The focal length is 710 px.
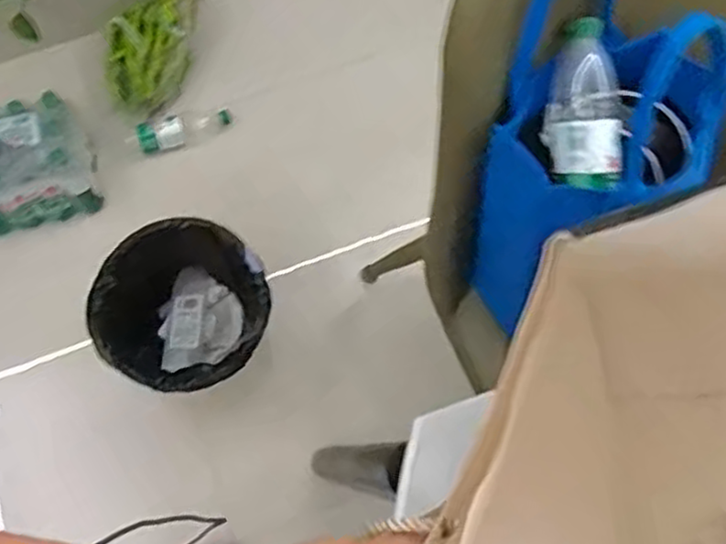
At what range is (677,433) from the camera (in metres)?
0.549

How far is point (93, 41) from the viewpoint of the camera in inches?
52.72

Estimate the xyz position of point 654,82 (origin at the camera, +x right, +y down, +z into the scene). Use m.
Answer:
(0.219, -0.147, 0.572)

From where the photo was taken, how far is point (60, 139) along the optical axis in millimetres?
1128

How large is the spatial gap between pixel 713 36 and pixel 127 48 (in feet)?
3.343

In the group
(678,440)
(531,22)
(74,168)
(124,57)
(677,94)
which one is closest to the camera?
(678,440)

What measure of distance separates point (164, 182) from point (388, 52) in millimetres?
605

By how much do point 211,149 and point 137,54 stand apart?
321 millimetres

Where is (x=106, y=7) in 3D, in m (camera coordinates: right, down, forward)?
(-0.520, -0.537, 1.341)

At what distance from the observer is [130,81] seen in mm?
1286

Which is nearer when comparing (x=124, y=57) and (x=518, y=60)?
(x=518, y=60)

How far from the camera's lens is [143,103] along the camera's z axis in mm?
1315

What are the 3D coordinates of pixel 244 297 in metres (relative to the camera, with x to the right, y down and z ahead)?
(-0.215, 0.043, 1.271)

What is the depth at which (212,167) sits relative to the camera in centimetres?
160.4

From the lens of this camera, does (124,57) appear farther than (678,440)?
Yes

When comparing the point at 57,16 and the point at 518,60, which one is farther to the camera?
the point at 57,16

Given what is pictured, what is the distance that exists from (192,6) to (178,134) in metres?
0.247

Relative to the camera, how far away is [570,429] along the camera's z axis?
51.3 centimetres

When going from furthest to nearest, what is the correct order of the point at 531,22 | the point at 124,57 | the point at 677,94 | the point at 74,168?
1. the point at 124,57
2. the point at 74,168
3. the point at 531,22
4. the point at 677,94

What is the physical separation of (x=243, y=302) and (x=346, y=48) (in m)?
0.647

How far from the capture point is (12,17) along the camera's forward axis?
1.162 meters

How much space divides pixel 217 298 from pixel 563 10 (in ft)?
2.469

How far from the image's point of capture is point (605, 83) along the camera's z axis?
2.432 feet
